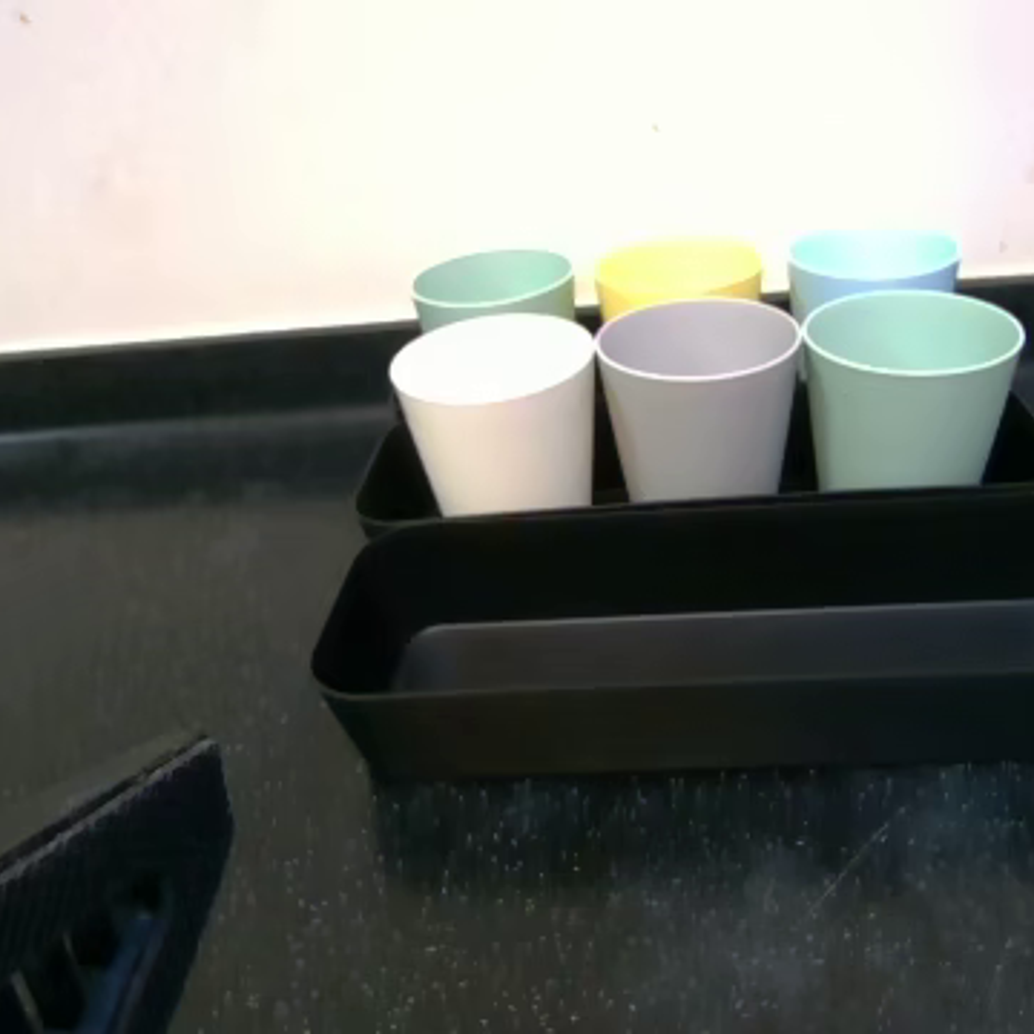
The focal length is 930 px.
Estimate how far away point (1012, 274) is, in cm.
48.6
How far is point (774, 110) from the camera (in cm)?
45.9
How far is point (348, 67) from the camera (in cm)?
45.9
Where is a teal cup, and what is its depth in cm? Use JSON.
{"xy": [911, 348], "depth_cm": 36.8}
